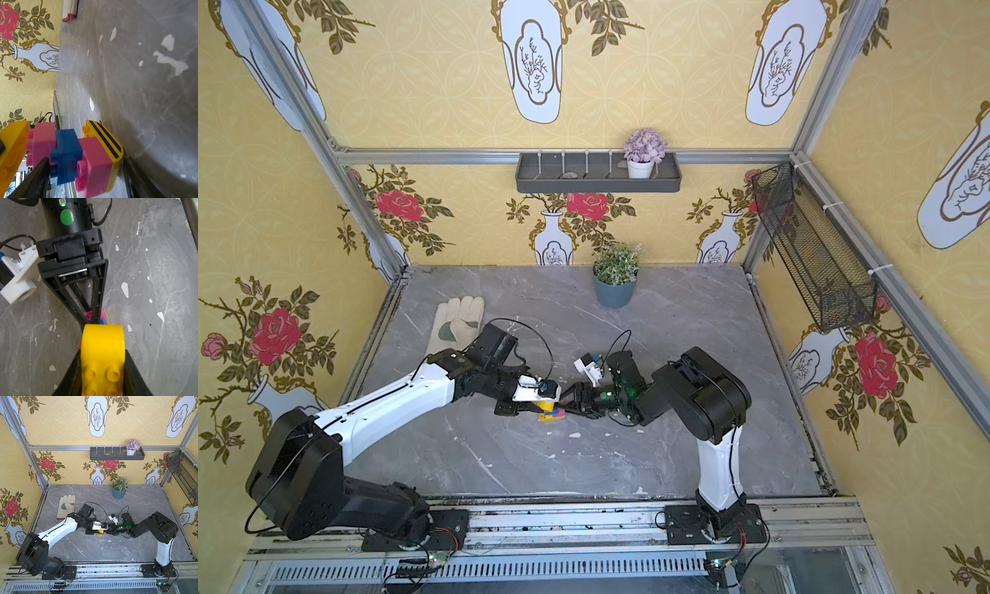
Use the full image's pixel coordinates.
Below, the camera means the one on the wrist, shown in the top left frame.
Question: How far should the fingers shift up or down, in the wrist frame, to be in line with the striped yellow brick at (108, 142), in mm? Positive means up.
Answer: 19

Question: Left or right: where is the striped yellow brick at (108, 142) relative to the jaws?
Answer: right

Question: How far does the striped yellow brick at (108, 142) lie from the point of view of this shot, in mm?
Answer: 89

